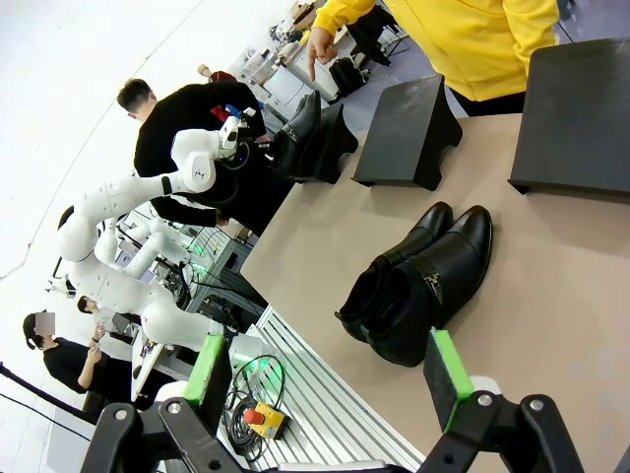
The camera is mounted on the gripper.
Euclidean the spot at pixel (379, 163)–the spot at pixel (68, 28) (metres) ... 4.65
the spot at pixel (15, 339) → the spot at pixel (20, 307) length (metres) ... 0.43
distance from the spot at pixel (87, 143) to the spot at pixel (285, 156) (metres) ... 3.88
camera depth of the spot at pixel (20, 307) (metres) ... 3.15
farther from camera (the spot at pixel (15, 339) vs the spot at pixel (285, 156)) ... spot at pixel (15, 339)
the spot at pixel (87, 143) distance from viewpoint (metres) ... 3.63
